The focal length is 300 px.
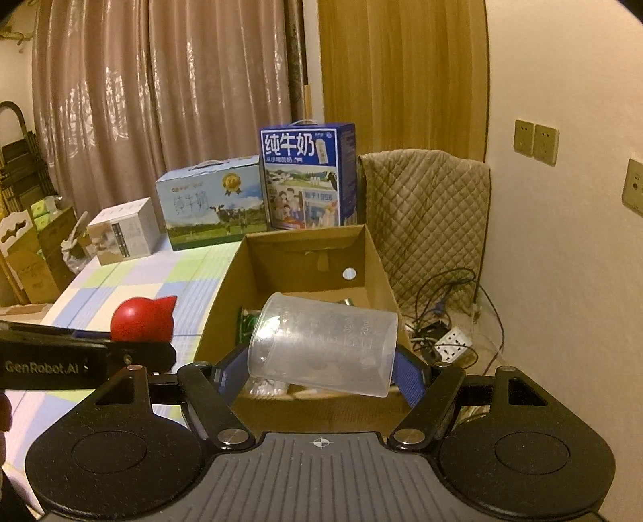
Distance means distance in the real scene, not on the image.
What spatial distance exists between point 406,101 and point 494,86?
29.2 centimetres

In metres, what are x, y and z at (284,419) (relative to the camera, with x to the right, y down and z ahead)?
(-0.033, 0.125, 0.248)

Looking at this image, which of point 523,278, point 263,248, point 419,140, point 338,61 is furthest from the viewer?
point 419,140

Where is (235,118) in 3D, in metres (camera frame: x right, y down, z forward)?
(-0.459, -0.859, 1.402)

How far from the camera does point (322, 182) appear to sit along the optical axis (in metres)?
0.68

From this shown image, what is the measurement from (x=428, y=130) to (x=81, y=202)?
203.0cm

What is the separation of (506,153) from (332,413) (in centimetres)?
82.5

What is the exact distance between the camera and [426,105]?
0.70 metres

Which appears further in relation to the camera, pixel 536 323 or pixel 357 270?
pixel 536 323

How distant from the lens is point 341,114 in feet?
2.33

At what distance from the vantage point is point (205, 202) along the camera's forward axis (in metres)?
0.70

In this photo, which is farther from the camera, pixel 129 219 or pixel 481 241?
pixel 481 241

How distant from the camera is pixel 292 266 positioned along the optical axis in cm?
54.2

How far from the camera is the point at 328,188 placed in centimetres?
68.1

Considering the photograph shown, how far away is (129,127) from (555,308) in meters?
2.07

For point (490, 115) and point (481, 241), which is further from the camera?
point (481, 241)

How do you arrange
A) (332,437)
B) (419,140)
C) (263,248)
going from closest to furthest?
(332,437)
(263,248)
(419,140)

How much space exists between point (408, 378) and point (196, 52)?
1.76 m

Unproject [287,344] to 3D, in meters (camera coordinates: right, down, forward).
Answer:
(-0.015, 0.029, 0.130)

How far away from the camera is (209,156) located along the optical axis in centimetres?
149.0

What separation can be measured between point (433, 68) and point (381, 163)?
33.0 centimetres

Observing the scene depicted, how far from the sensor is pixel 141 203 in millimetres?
733

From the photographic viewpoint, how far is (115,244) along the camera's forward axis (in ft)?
2.29
